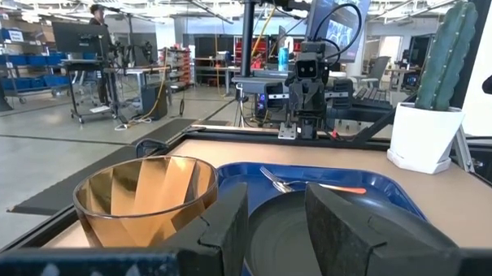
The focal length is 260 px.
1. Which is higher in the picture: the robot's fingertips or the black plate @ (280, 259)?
the robot's fingertips
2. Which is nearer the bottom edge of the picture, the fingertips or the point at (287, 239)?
the point at (287, 239)
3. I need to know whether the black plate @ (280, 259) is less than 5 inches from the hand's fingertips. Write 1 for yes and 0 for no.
0
